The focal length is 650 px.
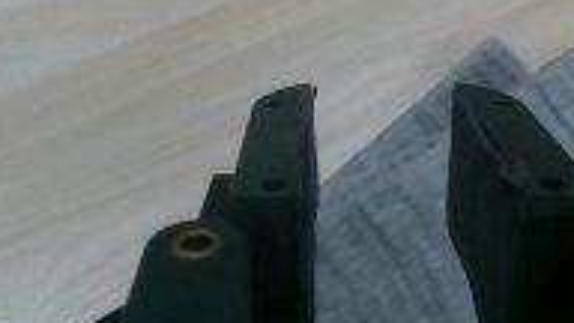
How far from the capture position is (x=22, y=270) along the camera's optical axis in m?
0.178

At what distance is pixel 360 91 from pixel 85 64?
0.276 feet

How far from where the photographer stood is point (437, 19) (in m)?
0.214

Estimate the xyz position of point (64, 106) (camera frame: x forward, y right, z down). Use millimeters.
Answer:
(193, -65, -17)

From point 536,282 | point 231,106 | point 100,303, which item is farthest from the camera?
point 231,106

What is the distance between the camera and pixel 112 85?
0.196 m

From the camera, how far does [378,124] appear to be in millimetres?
200

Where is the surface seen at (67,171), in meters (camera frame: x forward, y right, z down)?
(0.187, -0.061, 0.002)

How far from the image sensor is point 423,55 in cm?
20.9

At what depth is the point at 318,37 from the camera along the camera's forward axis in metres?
0.207

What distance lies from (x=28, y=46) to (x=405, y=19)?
0.389 feet

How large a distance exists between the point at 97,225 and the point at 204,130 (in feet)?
0.130

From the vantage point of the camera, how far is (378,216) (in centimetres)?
18.3

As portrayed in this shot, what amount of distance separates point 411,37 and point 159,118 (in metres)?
0.085

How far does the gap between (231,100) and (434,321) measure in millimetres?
86

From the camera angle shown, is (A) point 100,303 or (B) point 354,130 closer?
(A) point 100,303

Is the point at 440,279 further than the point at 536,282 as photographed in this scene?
Yes

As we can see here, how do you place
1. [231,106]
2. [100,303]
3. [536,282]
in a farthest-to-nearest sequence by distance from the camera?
1. [231,106]
2. [100,303]
3. [536,282]

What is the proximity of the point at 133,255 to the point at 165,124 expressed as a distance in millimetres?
39

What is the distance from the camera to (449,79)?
20.3cm

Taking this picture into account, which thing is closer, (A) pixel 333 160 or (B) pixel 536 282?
(B) pixel 536 282

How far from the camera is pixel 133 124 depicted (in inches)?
7.60

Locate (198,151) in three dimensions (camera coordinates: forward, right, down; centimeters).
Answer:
(19.2, -2.5, -0.3)
